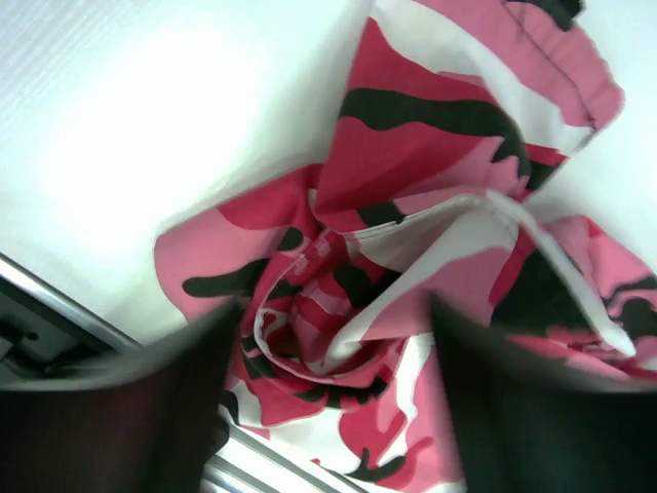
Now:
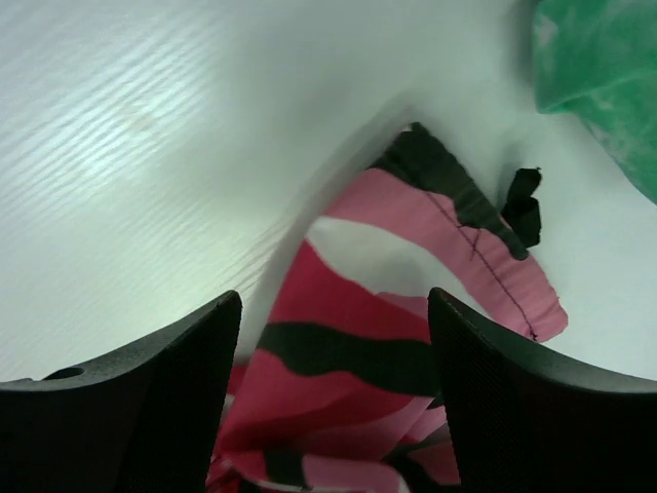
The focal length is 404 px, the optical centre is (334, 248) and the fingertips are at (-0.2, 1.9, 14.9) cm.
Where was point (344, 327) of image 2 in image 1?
[412, 92]
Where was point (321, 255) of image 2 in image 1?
[385, 35]
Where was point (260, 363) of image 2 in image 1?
[343, 130]
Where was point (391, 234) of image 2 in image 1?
[443, 17]
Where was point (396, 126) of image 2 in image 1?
out of view
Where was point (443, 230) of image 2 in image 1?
[490, 10]
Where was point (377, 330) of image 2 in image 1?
[442, 91]
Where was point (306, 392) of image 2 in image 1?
[387, 146]
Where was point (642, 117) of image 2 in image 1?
out of view
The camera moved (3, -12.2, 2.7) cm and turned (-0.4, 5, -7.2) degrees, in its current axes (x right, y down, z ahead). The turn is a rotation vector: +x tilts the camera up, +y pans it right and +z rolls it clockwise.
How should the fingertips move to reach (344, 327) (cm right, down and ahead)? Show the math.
Match in image 1: (412, 92)
Lens distortion: small
With the camera's turn undone = (412, 92) rotated by (0.4, -5, 7.2) degrees = (395, 100)
Disparity in y = 100 - 327 = -227 px
Pixels from centre = 100 - 248 = -148 px
Depth = (focal length * move down - pixels from centre * move ahead) / disparity = (404 * (-12.2) - (-148) * 2.7) / (-227) = (-4928.8 - (-399.6)) / (-227) = -4529.2 / (-227) = 20.0 cm
Right of the camera = (x - centre x) * depth / focal length = (344 - 334) * 20.0 / 404 = 0.5 cm
Down from the camera = (y - centre y) * depth / focal length = (327 - 248) * 20.0 / 404 = 3.9 cm
Offset = (right, down, depth) - fingertips = (0.5, 3.9, 20.0) - (-0.2, 1.9, 14.9) = (0.7, 2.0, 5.1) cm
Between the fingers? no
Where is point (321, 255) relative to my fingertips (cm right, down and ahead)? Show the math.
Match in image 1: (385, 35)
Lens distortion: small
With the camera's turn undone = (385, 35) rotated by (0.4, -5, 7.2) degrees = (376, 39)
Disparity in y = 39 - 255 = -216 px
Pixels from centre = 39 - 248 = -209 px
Depth = (focal length * move down - pixels from centre * move ahead) / disparity = (404 * (-12.2) - (-209) * 2.7) / (-216) = (-4928.8 - (-564.3)) / (-216) = -4364.5 / (-216) = 20.2 cm
Right of the camera = (x - centre x) * depth / focal length = (321 - 334) * 20.2 / 404 = -0.6 cm
Down from the camera = (y - centre y) * depth / focal length = (255 - 248) * 20.2 / 404 = 0.4 cm
Offset = (right, down, depth) - fingertips = (-0.6, 0.4, 20.2) - (-0.2, 1.9, 14.9) = (-0.4, -1.5, 5.3) cm
Between the fingers? no
